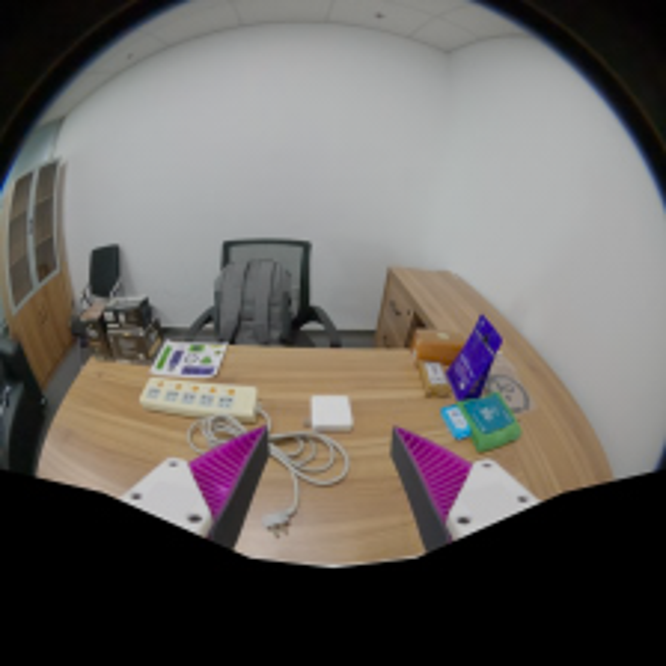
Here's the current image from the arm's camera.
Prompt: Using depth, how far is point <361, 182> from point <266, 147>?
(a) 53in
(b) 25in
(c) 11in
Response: b

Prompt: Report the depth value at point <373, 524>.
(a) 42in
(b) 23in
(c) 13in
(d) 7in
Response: c

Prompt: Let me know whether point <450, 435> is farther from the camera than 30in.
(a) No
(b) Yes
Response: a

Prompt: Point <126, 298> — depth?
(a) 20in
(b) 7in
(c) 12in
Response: a

